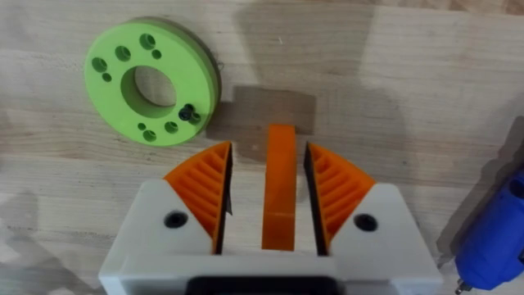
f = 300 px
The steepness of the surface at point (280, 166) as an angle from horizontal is 75 deg.
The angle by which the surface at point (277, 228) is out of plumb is 61 deg.
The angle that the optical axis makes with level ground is 59 deg.
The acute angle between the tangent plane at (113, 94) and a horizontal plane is 1 deg.
